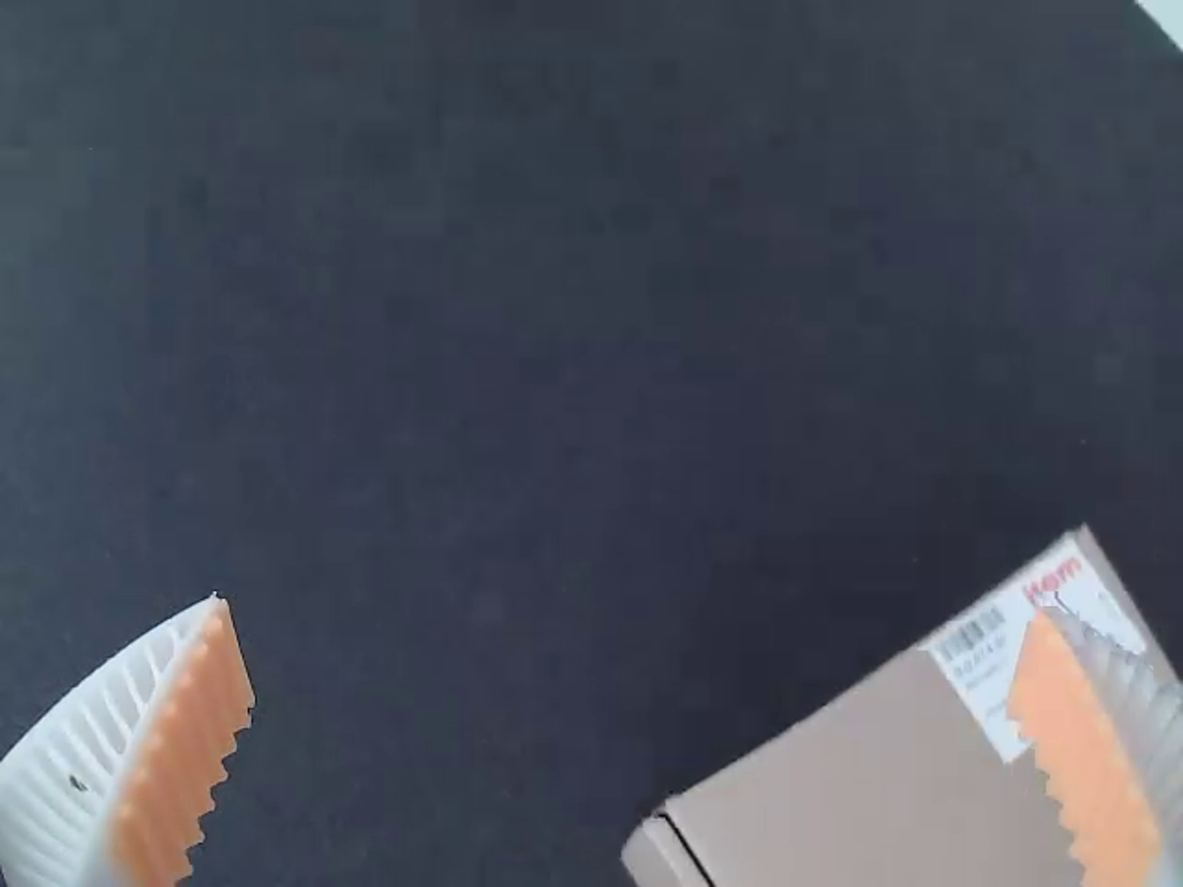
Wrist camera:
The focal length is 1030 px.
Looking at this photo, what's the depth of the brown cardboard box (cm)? About 25.5 cm from the camera.
